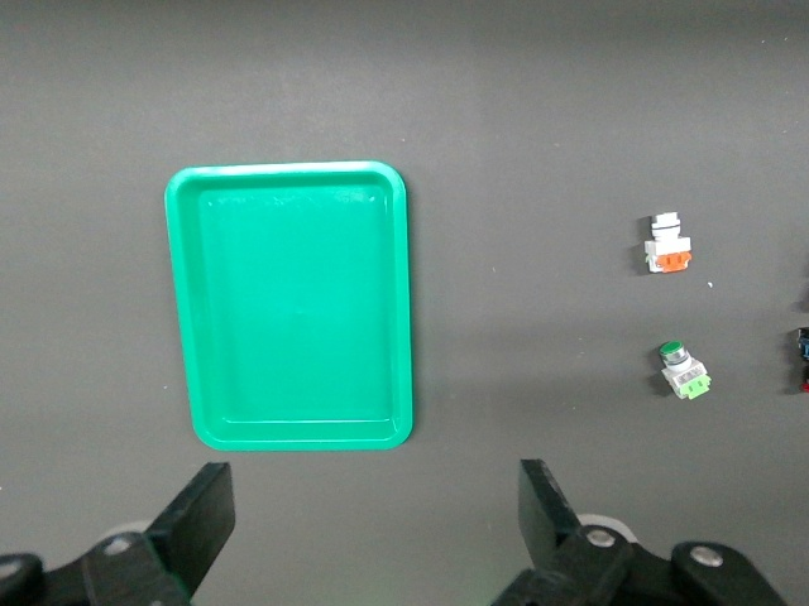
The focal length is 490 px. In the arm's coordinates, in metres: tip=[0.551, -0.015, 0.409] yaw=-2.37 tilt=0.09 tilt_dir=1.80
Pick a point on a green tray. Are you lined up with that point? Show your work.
Green tray: at (401, 303)
Spot straight below the gripper: (416, 302)
Offset right in the picture ≈ -0.016 m
Offset up in the picture ≈ 0.005 m
Picture right, in the arm's axes = (cos(yaw), sin(yaw)) = (cos(-2.37), sin(-2.37)) = (-0.717, -0.697)
Picture up, in the arm's axes = (-sin(yaw), cos(yaw)) = (0.697, -0.717)
Move = offset right · picture right + offset up · picture up = -0.016 · (-0.717, -0.697) + 0.005 · (0.697, -0.717) = (0.015, 0.008) m
Goal = tip + move = (0.551, -0.015) + (0.015, 0.008) = (0.566, -0.007) m
Distance to move = √(0.015² + 0.008²) = 0.017 m
Lined up (within 0.02 m)? 0.017 < 0.02, so yes
